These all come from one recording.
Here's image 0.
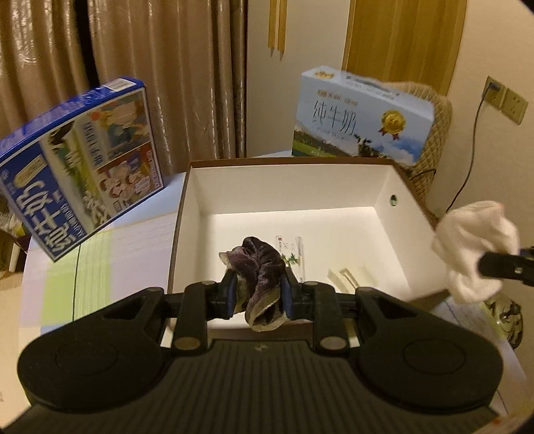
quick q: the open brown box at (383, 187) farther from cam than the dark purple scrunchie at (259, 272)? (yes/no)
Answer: Yes.
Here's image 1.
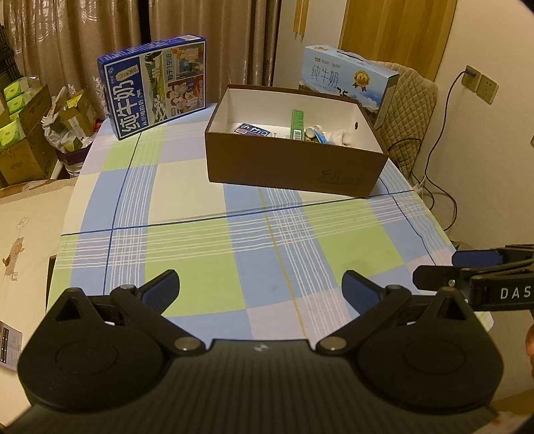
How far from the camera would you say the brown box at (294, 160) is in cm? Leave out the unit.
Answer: 43.8
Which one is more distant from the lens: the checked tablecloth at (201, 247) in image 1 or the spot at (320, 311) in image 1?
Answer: checked tablecloth at (201, 247) in image 1
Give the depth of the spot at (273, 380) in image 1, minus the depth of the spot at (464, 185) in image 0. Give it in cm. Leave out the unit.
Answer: -62.5
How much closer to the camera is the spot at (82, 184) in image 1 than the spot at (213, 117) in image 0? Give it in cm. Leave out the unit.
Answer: 81.2
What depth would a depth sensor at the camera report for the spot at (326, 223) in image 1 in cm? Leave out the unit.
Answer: 45.0
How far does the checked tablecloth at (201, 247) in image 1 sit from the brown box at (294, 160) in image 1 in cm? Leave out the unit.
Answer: 22.2
